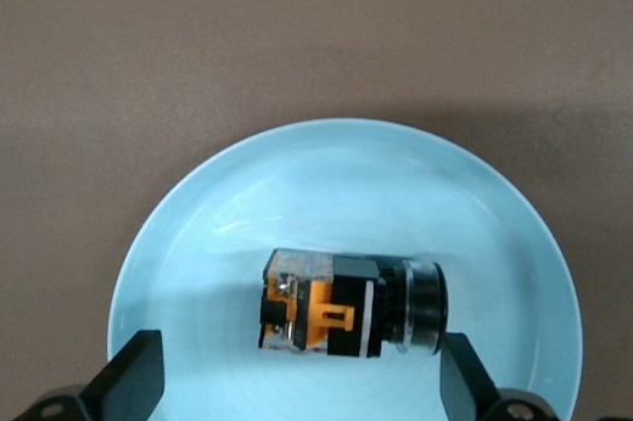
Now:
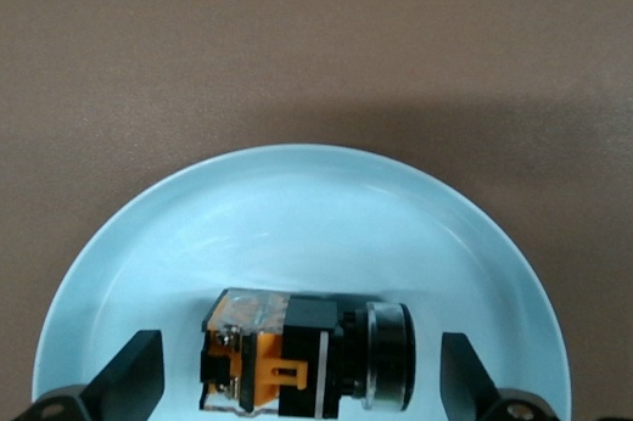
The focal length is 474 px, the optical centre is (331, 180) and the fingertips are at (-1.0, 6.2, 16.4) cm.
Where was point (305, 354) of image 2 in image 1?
[352, 300]
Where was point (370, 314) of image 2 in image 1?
[407, 270]
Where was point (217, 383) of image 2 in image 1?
[273, 326]
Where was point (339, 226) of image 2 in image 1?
[378, 195]
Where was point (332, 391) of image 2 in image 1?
[376, 332]
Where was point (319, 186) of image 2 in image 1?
[361, 158]
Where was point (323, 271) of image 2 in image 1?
[363, 235]
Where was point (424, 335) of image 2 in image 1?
[453, 291]
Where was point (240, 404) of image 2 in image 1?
[294, 343]
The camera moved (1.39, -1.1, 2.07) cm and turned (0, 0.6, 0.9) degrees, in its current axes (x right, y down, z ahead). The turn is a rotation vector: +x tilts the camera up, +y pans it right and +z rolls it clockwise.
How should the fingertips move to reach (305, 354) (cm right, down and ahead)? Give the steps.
Same point in image 1: (352, 300)
Lens distortion: small
With the camera's turn undone = (352, 300) rotated by (0, -0.6, -0.9) degrees = (349, 300)
Parallax in y = 300 - 354 = -54 px
Pixels from centre = 300 - 180 = 120 px
Depth = (focal length * move down - pixels from centre * move ahead) / parallax = (474 * (-1.1) - 120 * 2.07) / (-54) = (-521.4 - 248.4) / (-54) = -769.8 / (-54) = 14.3 cm
Right of the camera = (x - centre x) * depth / focal length = (305 - 331) * 14.3 / 474 = -0.8 cm
Down from the camera = (y - centre y) * depth / focal length = (354 - 180) * 14.3 / 474 = 5.2 cm
Offset = (right, down, depth) - fingertips = (-0.8, 5.2, 14.3) - (-1.0, 6.2, 16.4) = (0.2, -1.0, -2.1) cm
Between the fingers? maybe
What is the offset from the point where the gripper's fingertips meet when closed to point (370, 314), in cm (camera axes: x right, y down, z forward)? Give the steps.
Same point in image 1: (407, 270)
Lens distortion: small
With the camera's turn undone = (407, 270) rotated by (0, -0.6, -0.9) degrees = (403, 269)
Parallax in y = 269 - 314 = -45 px
Pixels from centre = 269 - 180 = 89 px
Depth = (focal length * move down - pixels from centre * move ahead) / parallax = (474 * (-1.1) - 89 * 2.07) / (-45) = (-521.4 - 184.23) / (-45) = -705.63 / (-45) = 15.7 cm
Right of the camera = (x - centre x) * depth / focal length = (370 - 331) * 15.7 / 474 = 1.3 cm
Down from the camera = (y - centre y) * depth / focal length = (314 - 180) * 15.7 / 474 = 4.4 cm
Offset = (right, down, depth) - fingertips = (1.3, 4.4, 15.7) - (-1.0, 6.2, 16.4) = (2.3, -1.8, -0.7) cm
Between the fingers? maybe
